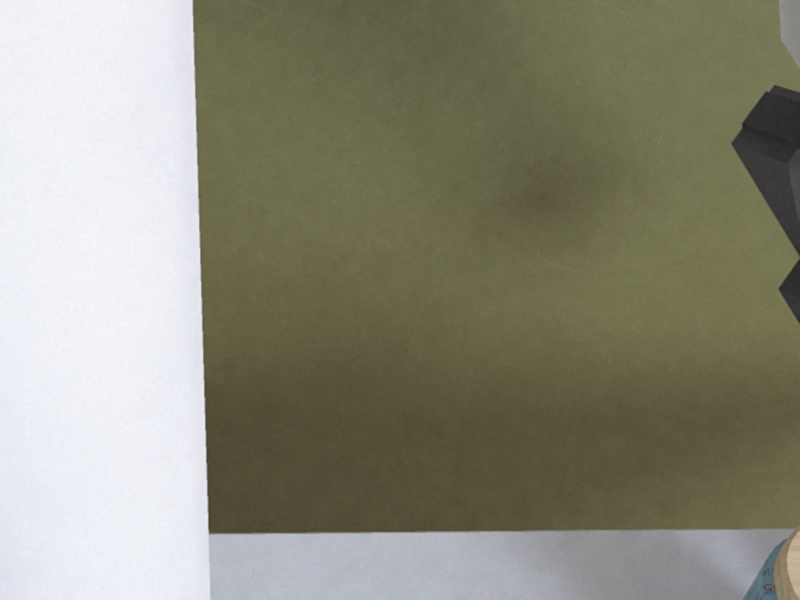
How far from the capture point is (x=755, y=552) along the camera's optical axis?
1.810ft

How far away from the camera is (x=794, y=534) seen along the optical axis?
412 mm

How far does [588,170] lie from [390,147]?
158 mm

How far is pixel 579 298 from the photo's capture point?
79.8cm

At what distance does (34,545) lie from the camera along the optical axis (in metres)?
0.189

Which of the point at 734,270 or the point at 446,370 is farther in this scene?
the point at 446,370

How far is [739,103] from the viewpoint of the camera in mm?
657

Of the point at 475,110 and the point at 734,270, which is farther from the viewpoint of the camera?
the point at 734,270

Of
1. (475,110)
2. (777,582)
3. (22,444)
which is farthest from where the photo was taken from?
(475,110)

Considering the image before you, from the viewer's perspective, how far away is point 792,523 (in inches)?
42.34

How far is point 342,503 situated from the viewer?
1.028 meters

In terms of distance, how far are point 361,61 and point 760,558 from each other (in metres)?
0.423

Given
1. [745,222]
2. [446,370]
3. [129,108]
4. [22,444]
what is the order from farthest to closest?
[446,370]
[745,222]
[22,444]
[129,108]

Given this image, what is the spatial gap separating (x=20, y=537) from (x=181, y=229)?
76 millimetres

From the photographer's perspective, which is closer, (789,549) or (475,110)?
(789,549)

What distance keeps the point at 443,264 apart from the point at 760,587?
1.340 feet

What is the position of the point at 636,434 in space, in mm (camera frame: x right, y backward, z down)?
(253, -943, 144)

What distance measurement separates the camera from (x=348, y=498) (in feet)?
3.348

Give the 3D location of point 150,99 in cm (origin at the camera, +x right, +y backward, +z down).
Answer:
(-4.1, -14.6, -3.3)

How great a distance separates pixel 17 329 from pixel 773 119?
363mm

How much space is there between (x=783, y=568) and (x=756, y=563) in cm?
15.9

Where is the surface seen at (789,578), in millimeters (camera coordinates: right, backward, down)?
(175, -396, 125)

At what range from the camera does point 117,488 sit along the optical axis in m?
0.191
